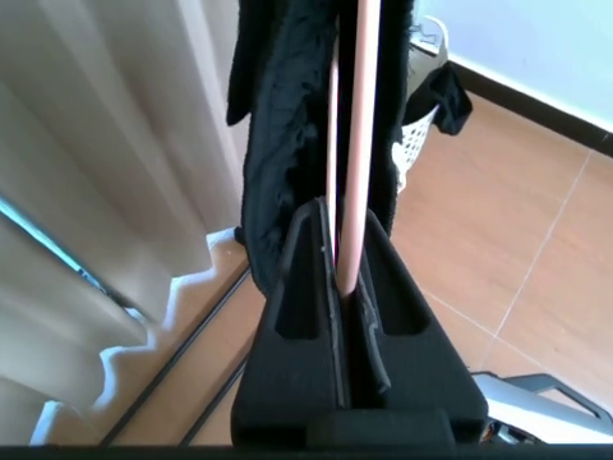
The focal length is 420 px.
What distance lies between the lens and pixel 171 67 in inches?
29.94

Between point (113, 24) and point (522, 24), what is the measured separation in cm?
131.1

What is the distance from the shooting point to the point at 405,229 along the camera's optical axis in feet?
4.47

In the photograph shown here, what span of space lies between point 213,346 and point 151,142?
610 mm

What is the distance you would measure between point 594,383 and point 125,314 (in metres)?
1.24

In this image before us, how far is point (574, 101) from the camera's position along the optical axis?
57.32 inches

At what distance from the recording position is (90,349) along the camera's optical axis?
107.6 centimetres

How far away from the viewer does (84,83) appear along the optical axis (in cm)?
63.6

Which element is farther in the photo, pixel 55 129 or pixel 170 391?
pixel 170 391

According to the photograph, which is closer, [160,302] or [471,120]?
[160,302]

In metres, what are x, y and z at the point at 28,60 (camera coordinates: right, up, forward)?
(-0.379, 0.230, 0.560)

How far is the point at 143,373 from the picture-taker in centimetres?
115.3

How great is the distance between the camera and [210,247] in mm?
1338

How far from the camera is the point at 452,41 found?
5.221 feet

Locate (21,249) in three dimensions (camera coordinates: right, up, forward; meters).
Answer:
(-0.485, -0.034, 0.697)

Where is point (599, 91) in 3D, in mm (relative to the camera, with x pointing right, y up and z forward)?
(965, 458, 1377)

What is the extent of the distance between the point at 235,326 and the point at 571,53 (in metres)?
1.37

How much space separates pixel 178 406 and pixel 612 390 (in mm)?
1154

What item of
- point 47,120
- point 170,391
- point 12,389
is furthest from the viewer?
point 170,391

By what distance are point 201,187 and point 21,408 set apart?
0.69 metres

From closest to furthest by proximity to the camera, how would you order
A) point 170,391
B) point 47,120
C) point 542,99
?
point 47,120
point 170,391
point 542,99

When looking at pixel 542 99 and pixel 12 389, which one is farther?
pixel 542 99

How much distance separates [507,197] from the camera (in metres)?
1.42
